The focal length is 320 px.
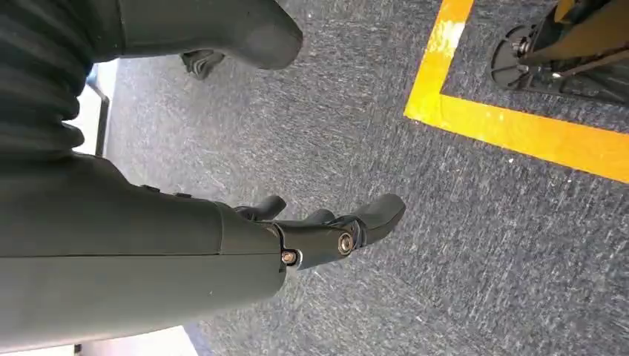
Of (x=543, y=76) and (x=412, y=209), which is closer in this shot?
(x=543, y=76)

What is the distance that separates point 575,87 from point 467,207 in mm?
179

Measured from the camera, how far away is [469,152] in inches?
16.93

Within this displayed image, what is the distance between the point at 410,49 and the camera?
49.2cm

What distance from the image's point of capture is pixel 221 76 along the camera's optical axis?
90.2 centimetres

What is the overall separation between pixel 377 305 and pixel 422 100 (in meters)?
0.337

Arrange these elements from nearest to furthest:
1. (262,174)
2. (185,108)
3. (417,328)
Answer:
1. (417,328)
2. (262,174)
3. (185,108)

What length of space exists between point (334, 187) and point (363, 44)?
0.843ft

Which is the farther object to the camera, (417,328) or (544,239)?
(417,328)

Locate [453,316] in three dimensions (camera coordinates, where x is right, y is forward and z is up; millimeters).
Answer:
(193, 445, -190)

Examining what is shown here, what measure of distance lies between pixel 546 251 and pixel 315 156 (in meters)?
0.401

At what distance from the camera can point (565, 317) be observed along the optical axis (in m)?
0.358

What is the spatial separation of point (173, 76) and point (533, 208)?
116.5 centimetres

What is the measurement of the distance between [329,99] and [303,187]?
18.4cm

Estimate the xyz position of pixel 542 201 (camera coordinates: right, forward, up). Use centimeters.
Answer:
(26.6, 37.2, -2.5)

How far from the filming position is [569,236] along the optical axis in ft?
1.164

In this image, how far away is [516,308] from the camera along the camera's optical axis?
0.391 m

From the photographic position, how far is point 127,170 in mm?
1548

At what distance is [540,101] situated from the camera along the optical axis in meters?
0.373

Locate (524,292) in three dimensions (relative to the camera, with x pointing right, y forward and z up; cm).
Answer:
(25.4, 38.5, -13.6)

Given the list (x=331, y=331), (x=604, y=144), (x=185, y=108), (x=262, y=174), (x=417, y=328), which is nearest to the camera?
(x=604, y=144)

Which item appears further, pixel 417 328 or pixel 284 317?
pixel 284 317

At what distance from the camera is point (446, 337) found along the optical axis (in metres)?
0.451
